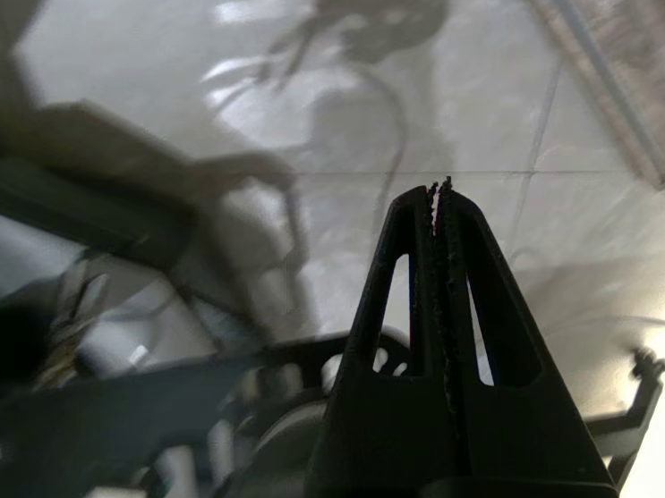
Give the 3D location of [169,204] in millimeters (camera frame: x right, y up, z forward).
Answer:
(-198, 55, 717)

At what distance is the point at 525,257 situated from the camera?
83.1 cm

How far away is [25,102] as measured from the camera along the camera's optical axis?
0.645 metres

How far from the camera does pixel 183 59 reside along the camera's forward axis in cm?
64.4

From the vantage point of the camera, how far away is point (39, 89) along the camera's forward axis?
2.104 feet

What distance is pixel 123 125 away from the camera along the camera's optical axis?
671 millimetres

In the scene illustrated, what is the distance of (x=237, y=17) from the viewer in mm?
618

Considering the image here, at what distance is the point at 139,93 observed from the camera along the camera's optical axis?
65.9 cm

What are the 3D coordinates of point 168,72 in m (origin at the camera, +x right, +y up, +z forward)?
(-0.182, 0.197, 0.650)

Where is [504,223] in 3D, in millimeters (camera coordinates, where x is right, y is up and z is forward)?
(243, 37, 802)

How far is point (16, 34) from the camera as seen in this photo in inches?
23.87

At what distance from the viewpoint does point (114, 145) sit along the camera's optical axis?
26.78 inches
